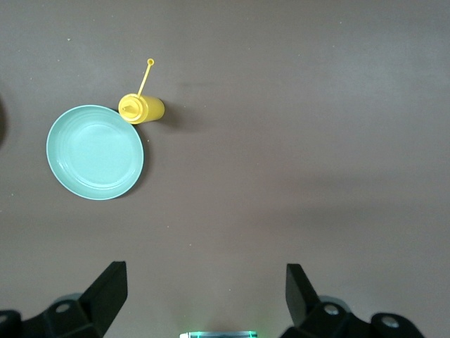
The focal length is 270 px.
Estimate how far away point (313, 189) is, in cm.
61.3
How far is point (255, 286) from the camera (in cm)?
66.0
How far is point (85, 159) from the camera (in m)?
0.580
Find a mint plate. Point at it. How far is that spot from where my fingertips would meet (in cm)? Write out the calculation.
Where the fingertips would meet: pixel (208, 269), depth: about 16.4 cm
Mint plate: pixel (95, 151), depth: about 57.7 cm
Ahead = object depth - fingertip depth = 57.7 - 16.4 = 41.3 cm
Right of the fingertips: about -26.8 cm
Down from the fingertips: about -9.9 cm
Straight-line distance = sqrt(ahead^2 + right^2 + down^2) = sqrt(41.3^2 + (-26.8)^2 + (-9.9)^2) = 50.2 cm
